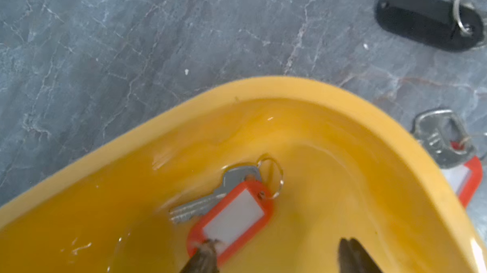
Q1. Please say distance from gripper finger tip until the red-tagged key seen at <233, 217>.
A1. about 0.039 meters

